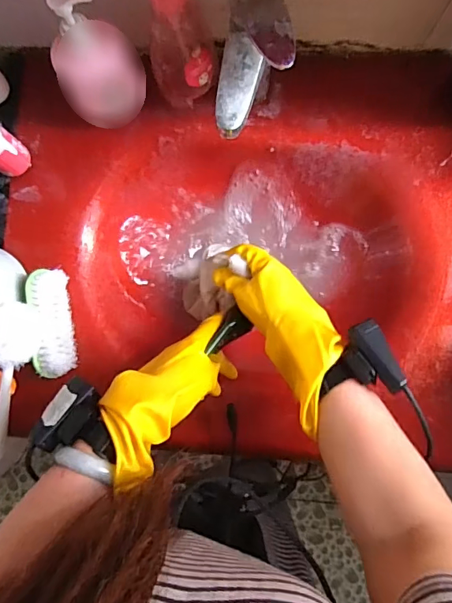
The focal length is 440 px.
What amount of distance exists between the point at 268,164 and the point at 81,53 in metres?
0.277

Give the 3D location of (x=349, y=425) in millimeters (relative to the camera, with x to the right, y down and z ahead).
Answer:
(109, 109, 394)

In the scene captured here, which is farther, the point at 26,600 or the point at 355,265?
the point at 355,265

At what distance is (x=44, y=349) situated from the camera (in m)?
0.510

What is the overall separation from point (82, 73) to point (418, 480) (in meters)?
0.502

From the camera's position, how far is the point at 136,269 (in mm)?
624

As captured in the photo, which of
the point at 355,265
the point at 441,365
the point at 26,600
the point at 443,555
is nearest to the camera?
the point at 26,600

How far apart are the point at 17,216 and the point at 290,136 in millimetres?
374

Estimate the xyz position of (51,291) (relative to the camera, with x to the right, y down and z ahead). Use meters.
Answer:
(-0.212, -0.013, 0.530)

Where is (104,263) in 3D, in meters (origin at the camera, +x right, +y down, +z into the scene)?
(-0.165, -0.052, 0.592)

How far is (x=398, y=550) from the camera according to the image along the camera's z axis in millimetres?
349

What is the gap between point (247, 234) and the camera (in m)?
0.655

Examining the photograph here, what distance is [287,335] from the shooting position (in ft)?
1.445

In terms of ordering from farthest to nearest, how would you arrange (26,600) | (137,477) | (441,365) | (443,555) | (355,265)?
(355,265)
(441,365)
(137,477)
(443,555)
(26,600)

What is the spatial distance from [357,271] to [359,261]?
0.015 metres

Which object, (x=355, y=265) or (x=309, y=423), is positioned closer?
(x=309, y=423)

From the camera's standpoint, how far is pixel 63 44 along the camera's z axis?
425 mm

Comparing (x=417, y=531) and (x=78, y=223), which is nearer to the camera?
(x=417, y=531)

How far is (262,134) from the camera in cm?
58.0

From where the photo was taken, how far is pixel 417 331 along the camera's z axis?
1.842ft

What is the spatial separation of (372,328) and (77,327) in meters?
0.360

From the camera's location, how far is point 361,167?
0.572 metres

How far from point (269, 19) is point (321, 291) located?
0.358 metres
